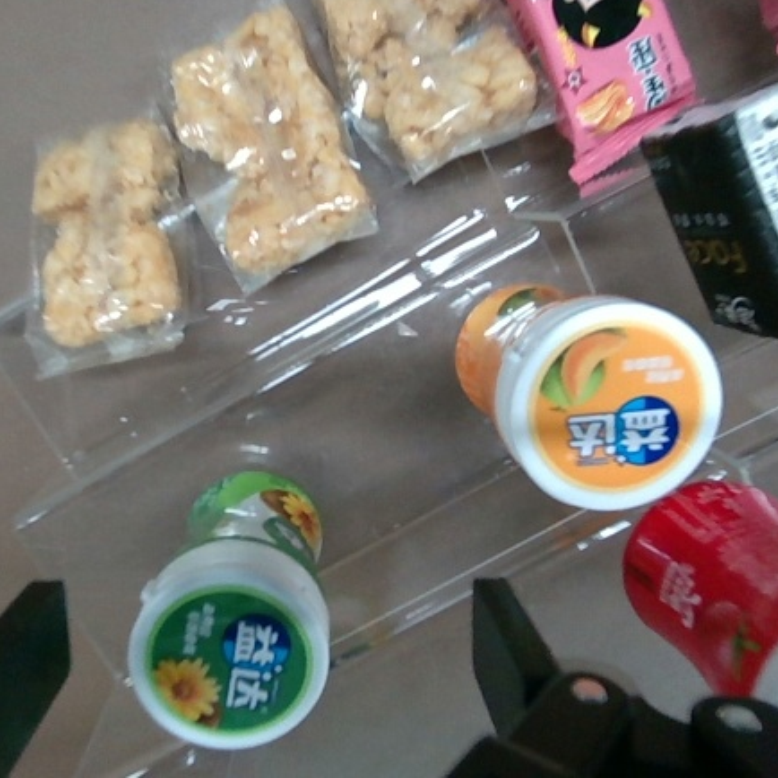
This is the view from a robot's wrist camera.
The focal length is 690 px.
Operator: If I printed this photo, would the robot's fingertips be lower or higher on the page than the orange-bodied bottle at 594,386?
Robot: In the photo, the robot's fingertips appear lower than the orange-bodied bottle at 594,386.
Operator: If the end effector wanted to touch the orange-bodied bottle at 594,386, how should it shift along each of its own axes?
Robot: Move 7.9 cm right, 4.1 cm up and 2.5 cm forward.
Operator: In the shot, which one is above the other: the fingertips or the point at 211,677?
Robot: The fingertips appear above the point at 211,677 in the shot.
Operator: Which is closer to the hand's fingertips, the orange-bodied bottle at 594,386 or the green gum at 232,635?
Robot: Go with the green gum.
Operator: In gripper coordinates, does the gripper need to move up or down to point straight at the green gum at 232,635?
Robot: For pointing at the green gum at 232,635, the required vertical shift in the end effector's frame is down.
